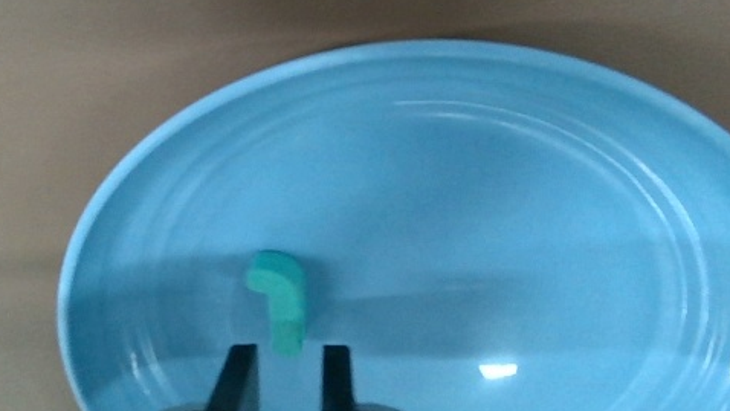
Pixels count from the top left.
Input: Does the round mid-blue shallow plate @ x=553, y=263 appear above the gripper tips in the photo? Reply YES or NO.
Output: YES.
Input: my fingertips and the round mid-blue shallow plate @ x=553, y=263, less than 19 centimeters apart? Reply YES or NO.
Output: YES.
